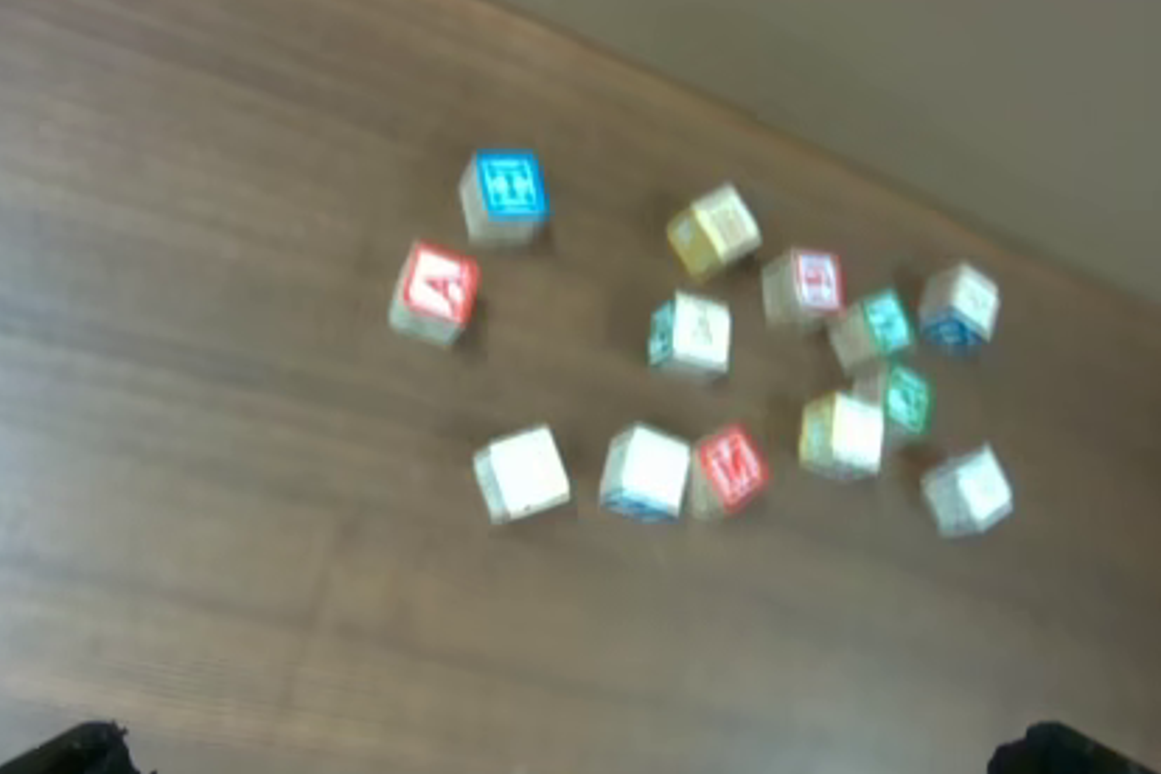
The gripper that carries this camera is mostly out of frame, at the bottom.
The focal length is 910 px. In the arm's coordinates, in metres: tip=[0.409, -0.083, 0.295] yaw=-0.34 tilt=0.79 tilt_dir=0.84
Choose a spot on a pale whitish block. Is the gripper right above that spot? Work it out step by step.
Pale whitish block: at (517, 464)
Where the gripper would land: (306, 705)
Error right in the image ≈ 0.078 m
Error up in the image ≈ 0.102 m
Image right, in the arm's axes = (cos(yaw), sin(yaw)) = (cos(-0.34), sin(-0.34)) = (0.943, -0.333)
Image up, in the arm's axes = (-sin(yaw), cos(yaw)) = (0.333, 0.943)
Move = error right * image right + error up * image up = 0.078 * (0.943, -0.333) + 0.102 * (0.333, 0.943) = (0.108, 0.070) m
Target = tip + move = (0.409, -0.083) + (0.108, 0.070) = (0.517, -0.013) m
Distance to move = sqrt(0.108^2 + 0.070^2) = 0.129 m
Lined up (within 0.02 m)? 0.129 >= 0.02, so no
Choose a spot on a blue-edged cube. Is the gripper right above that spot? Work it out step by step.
Blue-edged cube: at (506, 203)
Where the gripper would land: (306, 705)
Error right in the image ≈ 0.067 m
Error up in the image ≈ 0.223 m
Image right, in the arm's axes = (cos(yaw), sin(yaw)) = (cos(-0.34), sin(-0.34)) = (0.943, -0.333)
Image up, in the arm's axes = (-sin(yaw), cos(yaw)) = (0.333, 0.943)
Move = error right * image right + error up * image up = 0.067 * (0.943, -0.333) + 0.223 * (0.333, 0.943) = (0.137, 0.188) m
Target = tip + move = (0.409, -0.083) + (0.137, 0.188) = (0.546, 0.105) m
Distance to move = sqrt(0.137^2 + 0.188^2) = 0.233 m
Lined up (within 0.02 m)? 0.233 >= 0.02, so no
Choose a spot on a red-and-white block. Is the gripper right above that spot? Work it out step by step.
Red-and-white block: at (438, 281)
Where the gripper would land: (306, 705)
Error right in the image ≈ 0.038 m
Error up in the image ≈ 0.179 m
Image right, in the arm's axes = (cos(yaw), sin(yaw)) = (cos(-0.34), sin(-0.34)) = (0.943, -0.333)
Image up, in the arm's axes = (-sin(yaw), cos(yaw)) = (0.333, 0.943)
Move = error right * image right + error up * image up = 0.038 * (0.943, -0.333) + 0.179 * (0.333, 0.943) = (0.095, 0.156) m
Target = tip + move = (0.409, -0.083) + (0.095, 0.156) = (0.504, 0.073) m
Distance to move = sqrt(0.095^2 + 0.156^2) = 0.183 m
Lined up (within 0.02 m)? 0.183 >= 0.02, so no
